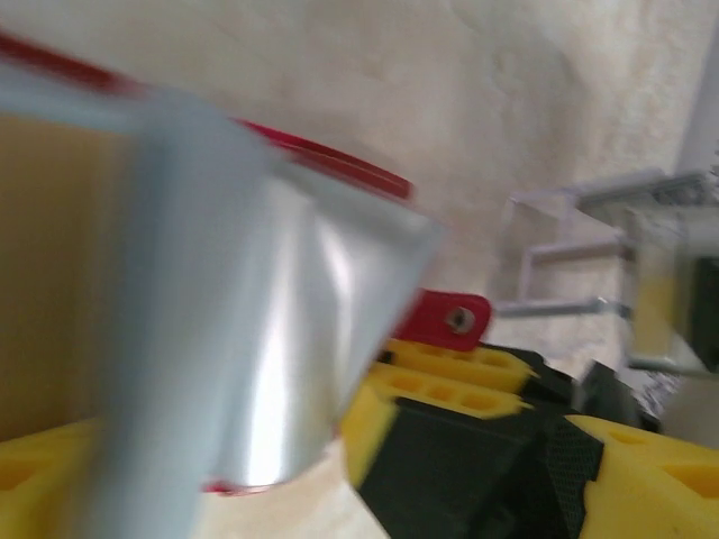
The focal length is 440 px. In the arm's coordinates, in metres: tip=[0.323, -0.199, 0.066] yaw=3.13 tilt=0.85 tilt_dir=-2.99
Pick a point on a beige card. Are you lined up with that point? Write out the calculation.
Beige card: at (46, 282)
Spot straight below the gripper: (220, 353)
Offset right in the picture ≈ -0.037 m
Offset up in the picture ≈ 0.032 m
Picture right, in the arm's axes = (cos(yaw), sin(yaw)) = (cos(3.13), sin(3.13)) = (-1.000, 0.012)
Picture up, in the arm's axes = (-sin(yaw), cos(yaw)) = (-0.012, -1.000)
Move = offset right × picture right + offset up × picture up = -0.037 × (-1.000, 0.012) + 0.032 × (-0.012, -1.000) = (0.037, -0.032) m
Target = tip + move = (0.323, -0.199) + (0.037, -0.032) = (0.360, -0.231) m
Length of the move = √(0.037² + (-0.032)²) = 0.049 m
Lined up (within 0.02 m)? 0.049 ≥ 0.02, so no
